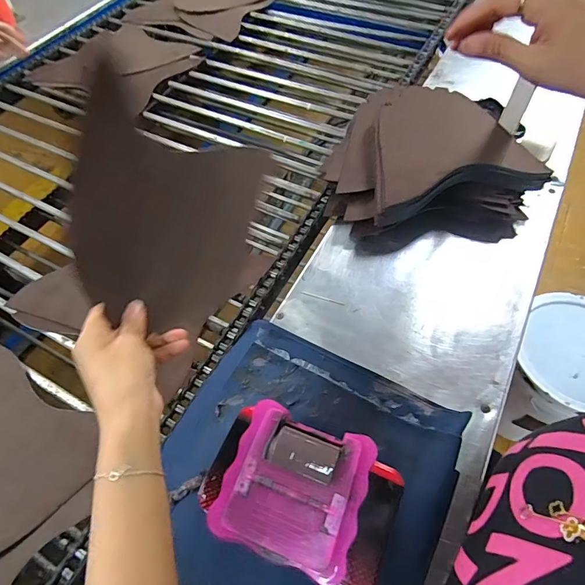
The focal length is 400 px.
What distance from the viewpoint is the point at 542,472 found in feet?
0.862

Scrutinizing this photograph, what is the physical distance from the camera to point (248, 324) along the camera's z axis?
1.808ft

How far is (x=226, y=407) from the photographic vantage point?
1.553ft

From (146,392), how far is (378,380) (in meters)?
0.285

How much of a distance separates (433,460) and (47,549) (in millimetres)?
414

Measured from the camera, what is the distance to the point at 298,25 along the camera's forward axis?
3.285 ft

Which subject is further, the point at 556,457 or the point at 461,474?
the point at 461,474

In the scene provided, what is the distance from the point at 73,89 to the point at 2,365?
25.67 inches

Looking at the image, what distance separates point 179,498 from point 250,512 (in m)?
0.153

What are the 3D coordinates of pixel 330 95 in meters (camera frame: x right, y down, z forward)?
(0.079, -0.410, 0.839)

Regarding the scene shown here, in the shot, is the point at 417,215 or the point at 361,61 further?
the point at 361,61

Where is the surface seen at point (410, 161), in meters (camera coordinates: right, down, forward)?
(0.171, -0.191, 0.588)

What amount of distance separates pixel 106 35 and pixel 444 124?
867 mm

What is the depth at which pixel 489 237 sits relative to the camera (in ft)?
1.999

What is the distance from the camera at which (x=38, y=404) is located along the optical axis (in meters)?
0.502

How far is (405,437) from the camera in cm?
43.7

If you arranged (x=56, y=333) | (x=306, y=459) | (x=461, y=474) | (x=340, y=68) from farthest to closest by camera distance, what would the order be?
(x=340, y=68), (x=56, y=333), (x=461, y=474), (x=306, y=459)

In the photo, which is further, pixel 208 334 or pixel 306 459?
pixel 208 334

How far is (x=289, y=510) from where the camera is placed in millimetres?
305

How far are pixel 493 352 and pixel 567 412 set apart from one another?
518mm

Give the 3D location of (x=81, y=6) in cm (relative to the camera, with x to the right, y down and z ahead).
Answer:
(-64.3, -86.9, 122.9)

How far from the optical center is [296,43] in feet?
3.133

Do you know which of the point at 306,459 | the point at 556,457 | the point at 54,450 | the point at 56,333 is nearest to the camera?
the point at 556,457
